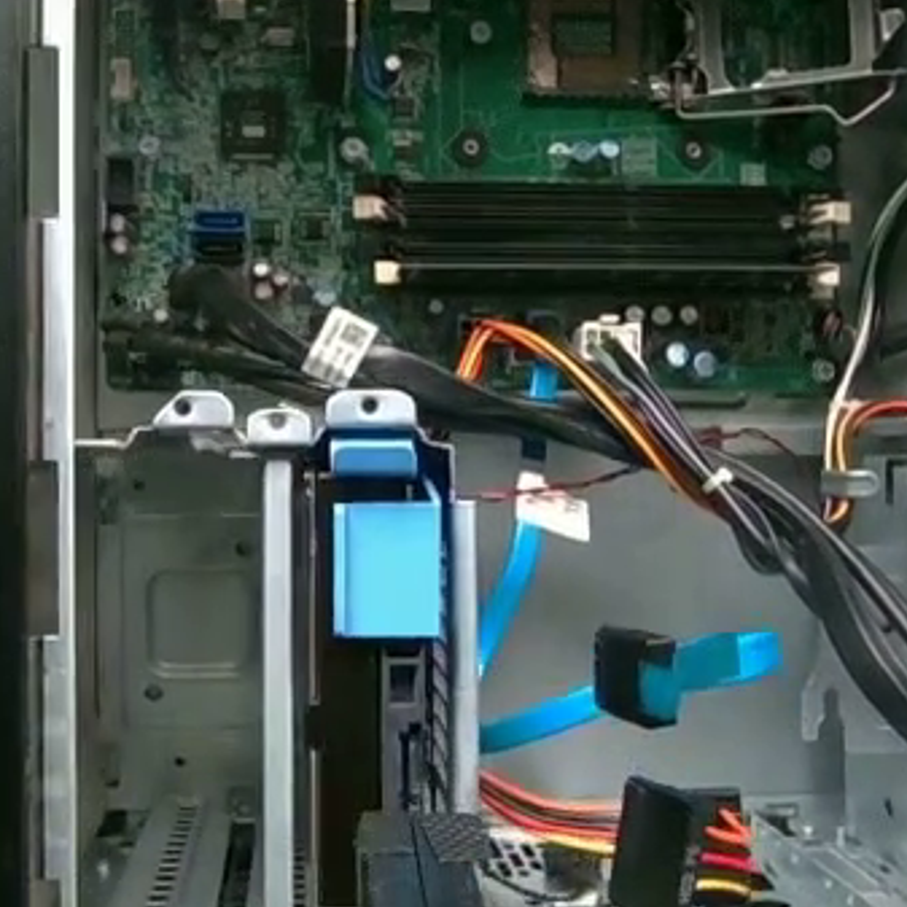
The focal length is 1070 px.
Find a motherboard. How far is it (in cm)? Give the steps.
Position in the image: (456, 60)
Endpoints: (106, 83), (843, 99)
Size in the image = √((843 − 106)² + (99 − 83)²) = 737 px
Actual size ≈ 23.5 cm
Depth = focal length × actual size ÷ size in the image = 1070 × 23.5 ÷ 737 = 34.1 cm
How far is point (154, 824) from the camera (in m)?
0.320
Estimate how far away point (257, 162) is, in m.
0.347
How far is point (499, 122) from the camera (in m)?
0.351
